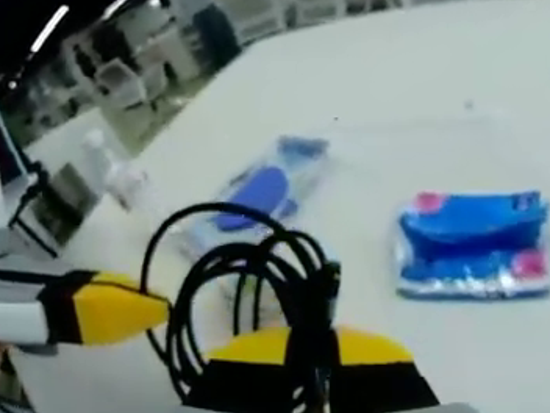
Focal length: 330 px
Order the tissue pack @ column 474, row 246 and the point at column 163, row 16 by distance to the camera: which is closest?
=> The tissue pack @ column 474, row 246.
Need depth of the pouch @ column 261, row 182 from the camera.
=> 42.9 centimeters.
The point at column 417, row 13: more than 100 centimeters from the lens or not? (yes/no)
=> No.
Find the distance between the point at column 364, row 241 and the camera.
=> 30.7 centimeters.
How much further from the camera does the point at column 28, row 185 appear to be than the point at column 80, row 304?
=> 41.5 centimeters.
